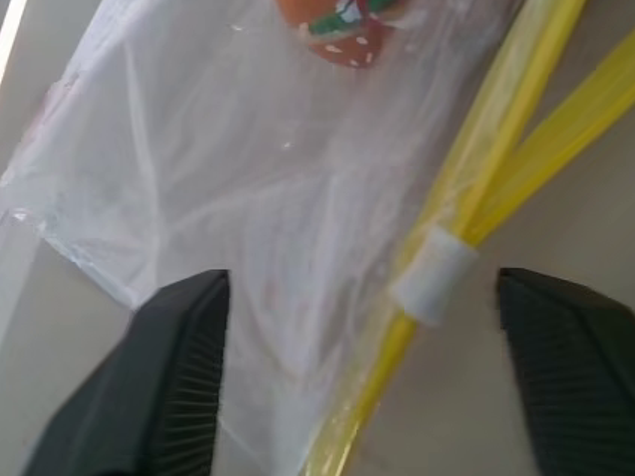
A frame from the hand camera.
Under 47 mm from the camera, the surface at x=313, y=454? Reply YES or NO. NO
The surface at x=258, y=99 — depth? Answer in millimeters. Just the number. 175
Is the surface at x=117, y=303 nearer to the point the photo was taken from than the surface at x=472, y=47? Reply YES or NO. NO
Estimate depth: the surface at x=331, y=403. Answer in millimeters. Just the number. 111
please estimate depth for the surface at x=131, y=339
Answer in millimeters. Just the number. 75
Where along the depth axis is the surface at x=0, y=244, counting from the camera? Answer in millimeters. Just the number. 240
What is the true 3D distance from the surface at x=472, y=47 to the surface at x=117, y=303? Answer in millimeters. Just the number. 120
